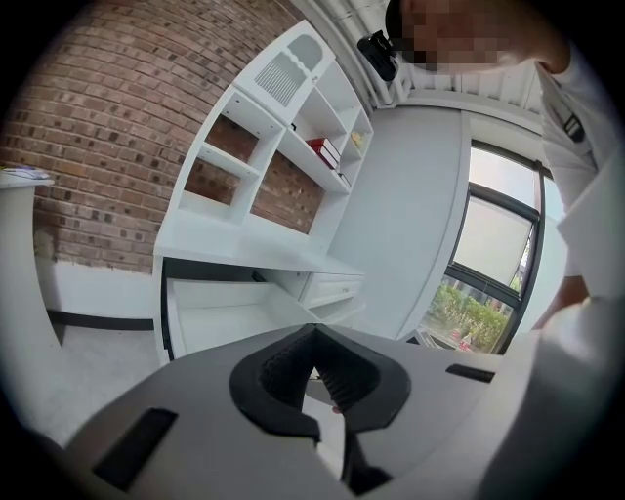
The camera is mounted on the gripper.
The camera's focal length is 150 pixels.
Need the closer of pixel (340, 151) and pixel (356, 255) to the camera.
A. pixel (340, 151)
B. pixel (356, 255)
A. pixel (340, 151)
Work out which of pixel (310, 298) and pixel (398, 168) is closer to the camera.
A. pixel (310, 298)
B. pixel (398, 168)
A. pixel (310, 298)
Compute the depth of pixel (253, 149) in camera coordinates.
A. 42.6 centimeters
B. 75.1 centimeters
B. 75.1 centimeters
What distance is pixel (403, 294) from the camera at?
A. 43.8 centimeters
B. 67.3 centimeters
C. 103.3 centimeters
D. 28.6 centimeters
C. 103.3 centimeters
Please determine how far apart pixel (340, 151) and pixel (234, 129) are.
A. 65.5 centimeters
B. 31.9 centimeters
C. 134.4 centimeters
A. 65.5 centimeters
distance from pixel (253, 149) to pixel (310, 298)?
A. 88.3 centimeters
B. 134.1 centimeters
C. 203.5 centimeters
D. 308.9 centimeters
A. 88.3 centimeters
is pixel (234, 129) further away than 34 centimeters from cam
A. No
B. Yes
B. Yes
